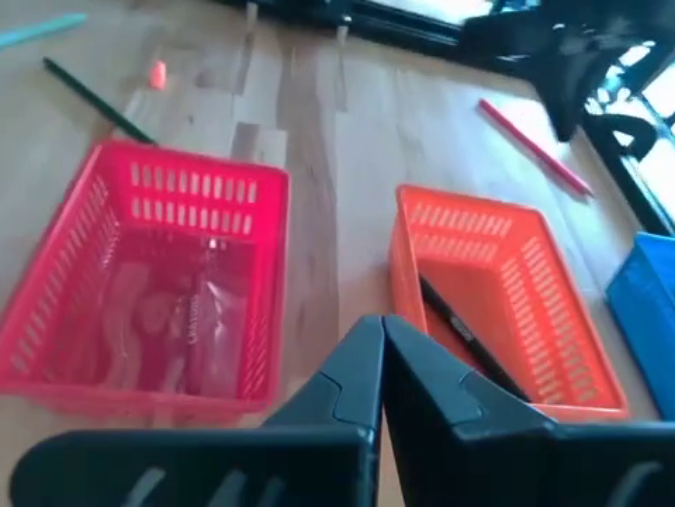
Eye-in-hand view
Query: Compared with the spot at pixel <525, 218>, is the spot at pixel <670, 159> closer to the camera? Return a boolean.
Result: False
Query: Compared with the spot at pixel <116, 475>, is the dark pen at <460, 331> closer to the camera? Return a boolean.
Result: False
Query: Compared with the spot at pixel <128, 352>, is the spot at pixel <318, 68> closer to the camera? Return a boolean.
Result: False
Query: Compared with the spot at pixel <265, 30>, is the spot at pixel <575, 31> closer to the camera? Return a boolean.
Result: True
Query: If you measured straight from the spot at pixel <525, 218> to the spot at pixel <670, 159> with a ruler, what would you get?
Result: About 284.8 cm apart.
